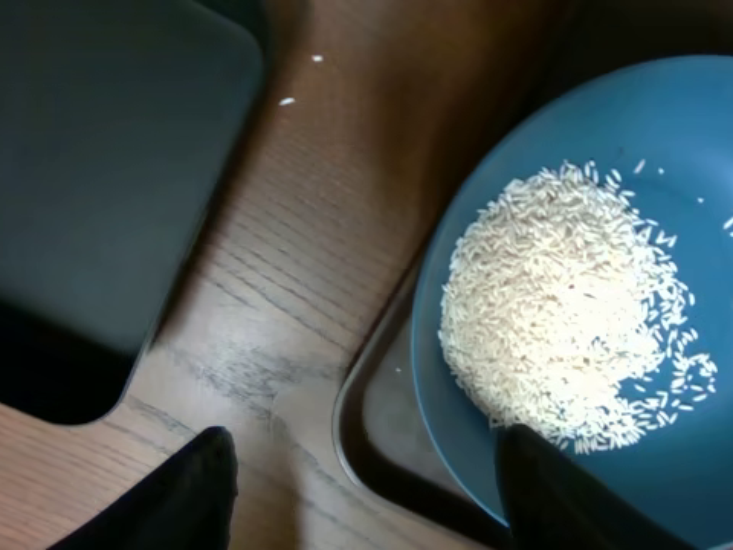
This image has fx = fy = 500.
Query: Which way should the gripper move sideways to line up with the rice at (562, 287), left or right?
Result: right
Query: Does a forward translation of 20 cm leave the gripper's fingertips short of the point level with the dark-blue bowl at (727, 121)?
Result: no
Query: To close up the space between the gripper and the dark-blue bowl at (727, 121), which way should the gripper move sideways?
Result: right
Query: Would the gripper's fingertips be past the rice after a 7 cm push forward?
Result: no
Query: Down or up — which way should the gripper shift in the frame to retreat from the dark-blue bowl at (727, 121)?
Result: down
